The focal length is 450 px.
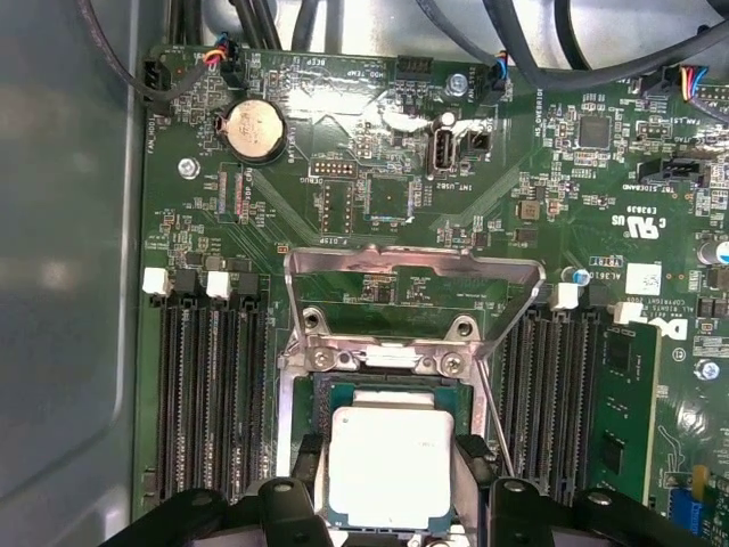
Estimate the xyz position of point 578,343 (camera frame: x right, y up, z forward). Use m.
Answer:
(0.079, -0.023, 0.165)

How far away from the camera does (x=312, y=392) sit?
0.17 metres

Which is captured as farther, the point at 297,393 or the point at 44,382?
the point at 297,393

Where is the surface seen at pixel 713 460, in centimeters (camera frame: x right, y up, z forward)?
(13.5, -7.0, 17.2)

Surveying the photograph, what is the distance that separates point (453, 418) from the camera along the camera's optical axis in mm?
159

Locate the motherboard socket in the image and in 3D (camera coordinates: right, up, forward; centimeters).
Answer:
(387,360), at (0.9, -2.9, 16.2)

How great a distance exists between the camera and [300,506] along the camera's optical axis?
100 mm

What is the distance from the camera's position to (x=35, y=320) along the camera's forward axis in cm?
11.5

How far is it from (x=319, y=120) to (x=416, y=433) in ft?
0.38

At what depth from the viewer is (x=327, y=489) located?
15.9 centimetres

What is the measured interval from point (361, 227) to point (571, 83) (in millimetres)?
88

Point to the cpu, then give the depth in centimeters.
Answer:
[390, 457], 15.5 centimeters

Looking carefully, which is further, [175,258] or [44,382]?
[175,258]

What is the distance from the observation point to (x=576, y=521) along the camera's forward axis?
105 millimetres

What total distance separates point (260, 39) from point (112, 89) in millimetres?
59

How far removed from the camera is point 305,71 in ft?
0.54

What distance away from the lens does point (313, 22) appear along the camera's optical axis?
0.18m

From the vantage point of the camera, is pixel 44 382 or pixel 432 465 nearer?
pixel 44 382

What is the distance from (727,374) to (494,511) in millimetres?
133
